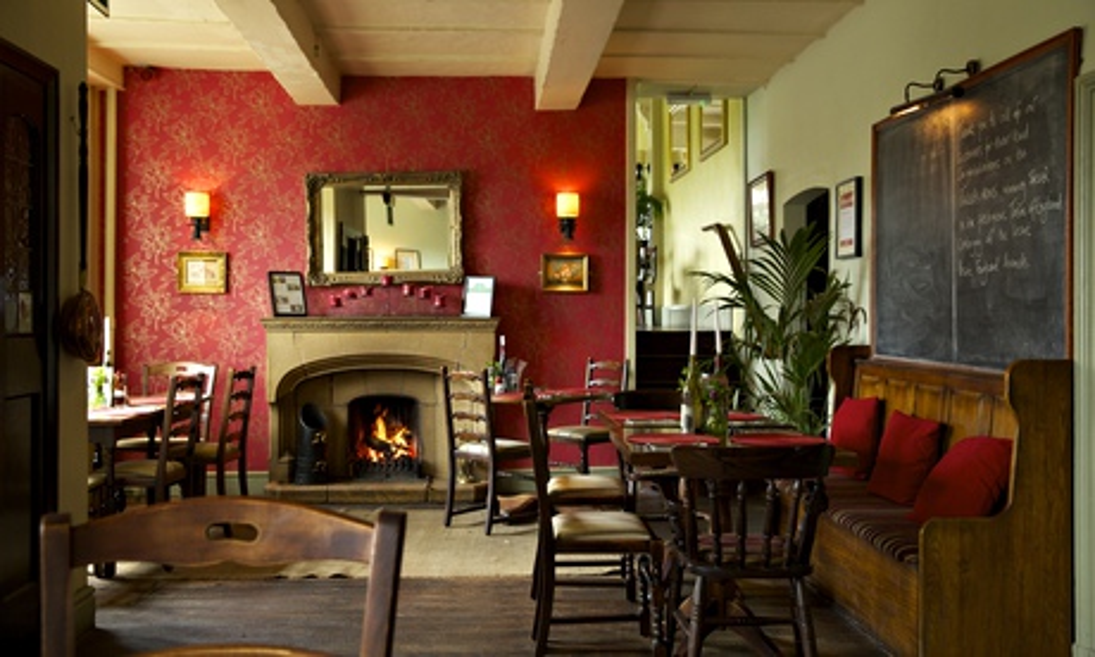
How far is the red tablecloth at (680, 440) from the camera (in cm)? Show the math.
Opposite edges: (627, 440), (721, 440)
Physical size ~ 34.8 cm
Apparent size = 721 - 627 = 94 px
Focal length ~ 1050 px
Distance from the camera = focal length * physical size / apparent size = 1050 * 34.8 / 94 = 388.7 cm
